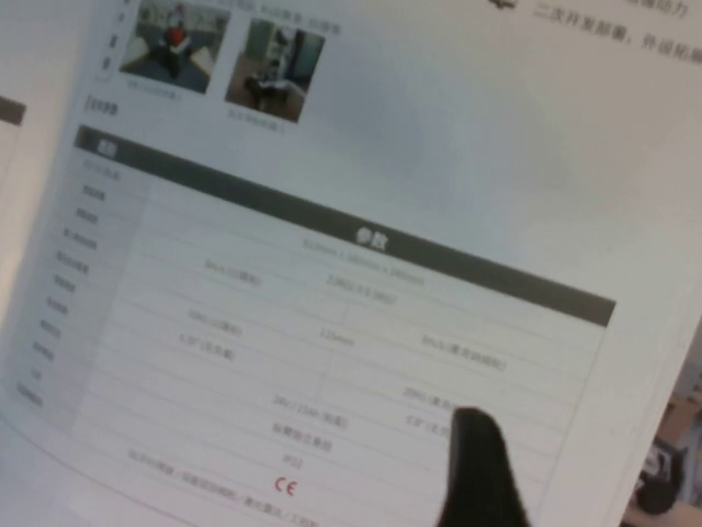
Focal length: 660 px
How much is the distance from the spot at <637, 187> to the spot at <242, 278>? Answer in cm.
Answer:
Just about 11 cm.
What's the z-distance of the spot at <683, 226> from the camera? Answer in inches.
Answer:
7 in or so.
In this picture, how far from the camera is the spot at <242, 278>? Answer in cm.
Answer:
Roughly 20 cm from the viewpoint.
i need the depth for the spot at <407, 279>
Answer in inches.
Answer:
Roughly 7 in from the viewpoint.
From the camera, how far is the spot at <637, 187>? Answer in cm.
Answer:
18 cm, roughly.
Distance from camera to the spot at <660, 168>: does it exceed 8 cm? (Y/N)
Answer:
Y
